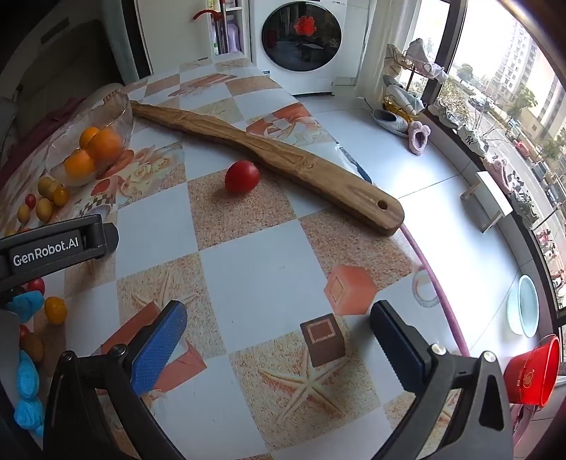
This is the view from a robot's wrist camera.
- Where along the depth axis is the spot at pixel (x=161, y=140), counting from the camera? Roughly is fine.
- 7 inches
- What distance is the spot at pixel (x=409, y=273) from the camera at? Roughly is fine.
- 5 inches
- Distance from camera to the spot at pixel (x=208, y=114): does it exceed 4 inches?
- Yes
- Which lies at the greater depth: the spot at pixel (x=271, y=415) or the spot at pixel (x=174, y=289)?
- The spot at pixel (x=174, y=289)
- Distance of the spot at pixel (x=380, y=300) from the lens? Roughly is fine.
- 4 inches
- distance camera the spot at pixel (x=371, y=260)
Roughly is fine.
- 5 inches
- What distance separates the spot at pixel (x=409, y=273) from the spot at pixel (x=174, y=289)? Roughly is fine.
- 6 inches
